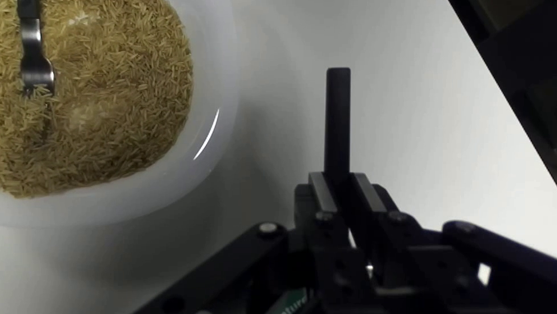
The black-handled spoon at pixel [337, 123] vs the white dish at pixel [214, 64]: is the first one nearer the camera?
Yes.
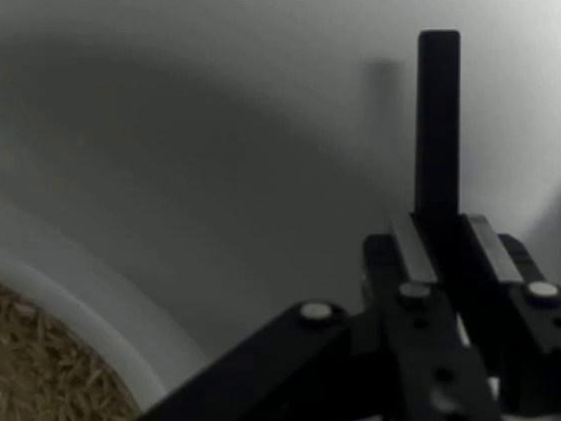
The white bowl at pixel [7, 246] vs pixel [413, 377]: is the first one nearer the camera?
No.
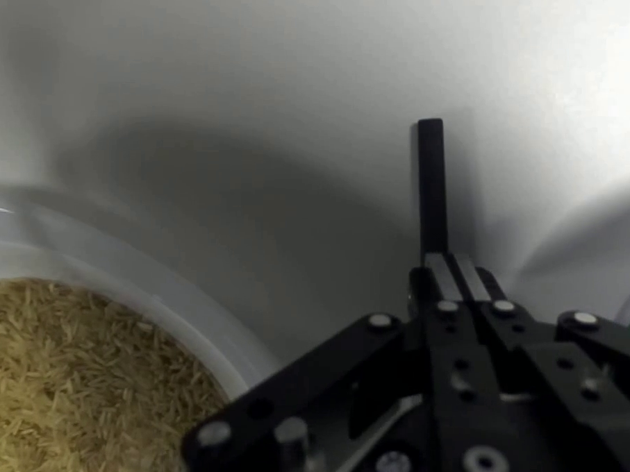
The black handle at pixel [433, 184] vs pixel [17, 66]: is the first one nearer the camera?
Yes.
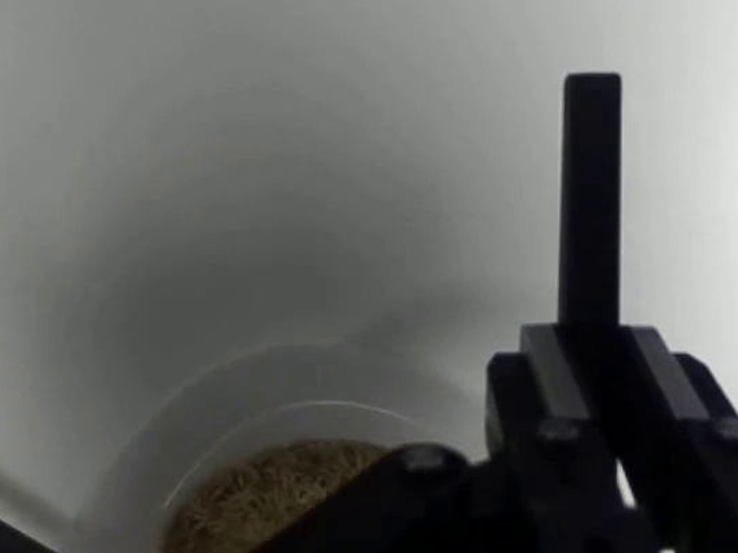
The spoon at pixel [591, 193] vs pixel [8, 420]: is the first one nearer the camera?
Yes.
